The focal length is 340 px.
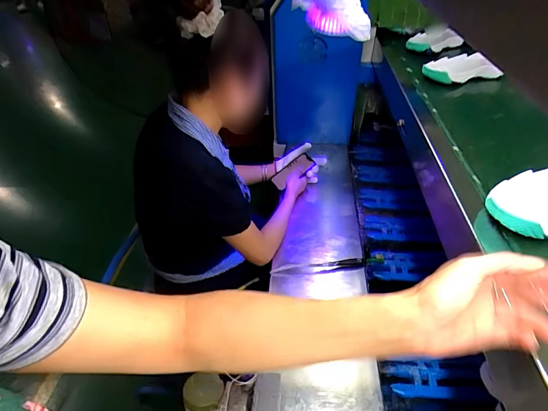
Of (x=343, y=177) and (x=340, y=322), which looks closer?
(x=340, y=322)

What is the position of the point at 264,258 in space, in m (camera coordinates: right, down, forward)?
(-0.020, 0.126, 0.803)

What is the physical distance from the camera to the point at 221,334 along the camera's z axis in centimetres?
33.4

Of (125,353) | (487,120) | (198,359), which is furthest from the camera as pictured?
(487,120)

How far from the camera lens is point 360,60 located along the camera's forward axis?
1.04 metres

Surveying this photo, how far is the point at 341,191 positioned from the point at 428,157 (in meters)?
0.48

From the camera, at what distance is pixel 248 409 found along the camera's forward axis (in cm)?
64.1

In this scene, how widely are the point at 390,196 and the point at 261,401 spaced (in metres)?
0.74

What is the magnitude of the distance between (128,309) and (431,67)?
2.620 ft

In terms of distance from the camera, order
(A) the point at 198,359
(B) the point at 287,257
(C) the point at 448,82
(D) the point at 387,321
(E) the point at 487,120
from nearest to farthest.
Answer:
1. (D) the point at 387,321
2. (A) the point at 198,359
3. (E) the point at 487,120
4. (C) the point at 448,82
5. (B) the point at 287,257

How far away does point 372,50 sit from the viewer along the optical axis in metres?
1.03

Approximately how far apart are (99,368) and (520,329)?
36.6 cm

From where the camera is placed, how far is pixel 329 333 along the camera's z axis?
299 mm

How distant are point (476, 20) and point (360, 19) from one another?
24.99 inches

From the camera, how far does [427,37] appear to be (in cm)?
94.4

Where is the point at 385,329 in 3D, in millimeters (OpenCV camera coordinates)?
(96, 105, 279)

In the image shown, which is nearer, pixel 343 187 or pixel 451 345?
pixel 451 345

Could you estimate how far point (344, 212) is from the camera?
4.962 feet

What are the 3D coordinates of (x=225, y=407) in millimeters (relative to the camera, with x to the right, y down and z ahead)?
(-91, 389, 663)

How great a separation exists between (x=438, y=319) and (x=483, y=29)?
3.430ft

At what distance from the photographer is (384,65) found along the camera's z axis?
108.0 cm

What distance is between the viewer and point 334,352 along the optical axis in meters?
0.30
